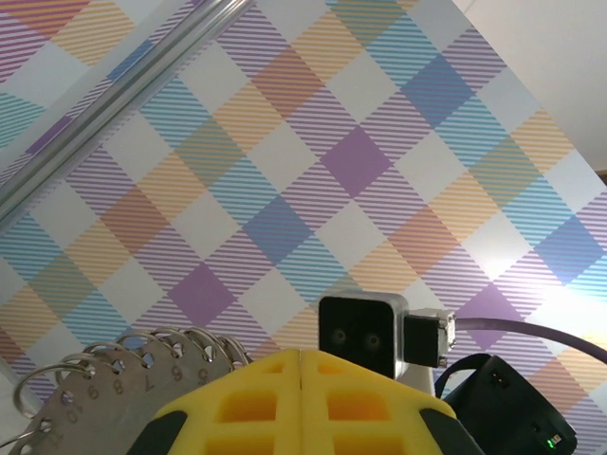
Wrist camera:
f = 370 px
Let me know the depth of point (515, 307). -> About 63.6 centimetres
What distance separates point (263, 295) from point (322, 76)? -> About 38.4 centimetres
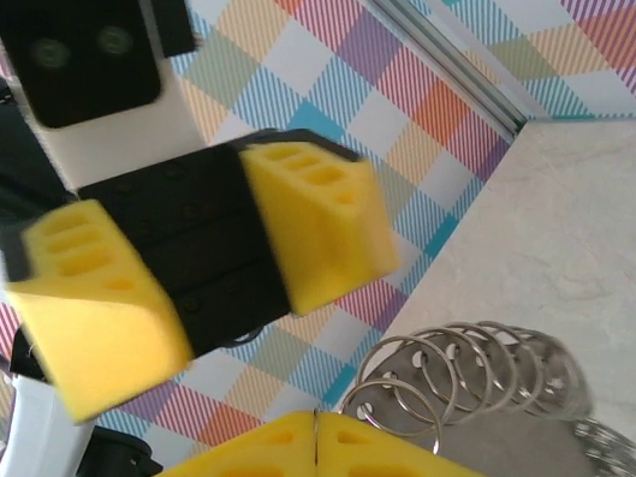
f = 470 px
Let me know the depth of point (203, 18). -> About 70.6 centimetres
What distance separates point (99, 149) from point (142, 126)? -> About 1.6 centimetres
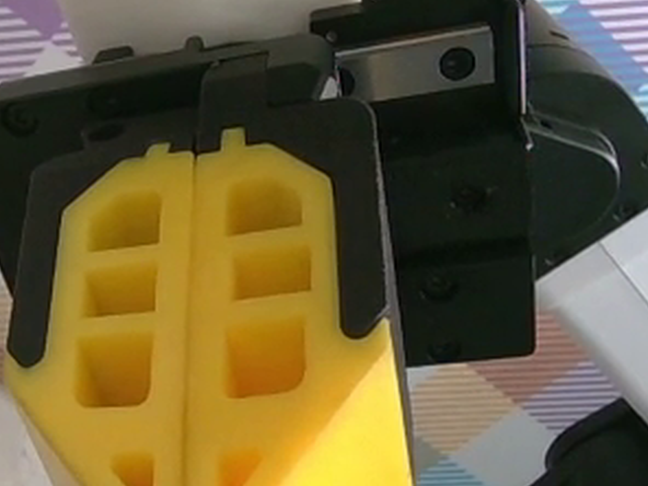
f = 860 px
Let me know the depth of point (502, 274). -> About 16.2 centimetres
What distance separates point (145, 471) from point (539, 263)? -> About 18.8 centimetres
